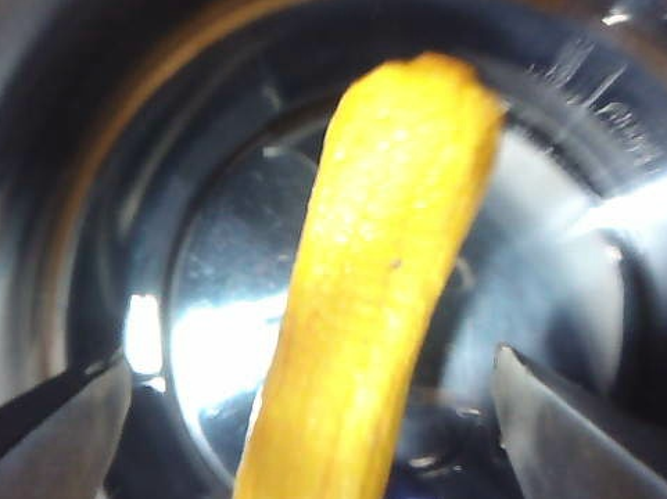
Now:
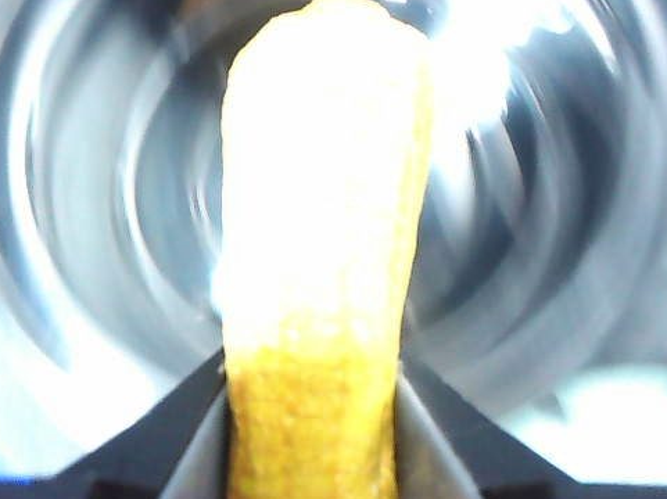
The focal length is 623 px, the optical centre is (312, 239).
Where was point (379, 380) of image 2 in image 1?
moved
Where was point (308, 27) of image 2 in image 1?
moved
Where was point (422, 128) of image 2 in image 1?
moved
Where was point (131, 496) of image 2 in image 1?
on the gripper
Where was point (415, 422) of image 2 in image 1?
on the gripper
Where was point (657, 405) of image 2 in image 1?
out of view
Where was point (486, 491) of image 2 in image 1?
on the gripper
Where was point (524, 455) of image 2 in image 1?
on the gripper
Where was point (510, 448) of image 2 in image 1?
on the gripper
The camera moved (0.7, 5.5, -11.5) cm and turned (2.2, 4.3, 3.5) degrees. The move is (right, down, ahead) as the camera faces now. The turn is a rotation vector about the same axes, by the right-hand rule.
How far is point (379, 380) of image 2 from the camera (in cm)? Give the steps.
In image 1: it moved, so can't triangulate
Depth by eye: about 11.1 cm
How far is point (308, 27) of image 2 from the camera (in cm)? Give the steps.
In image 1: it moved, so can't triangulate
Depth by eye: about 11.4 cm
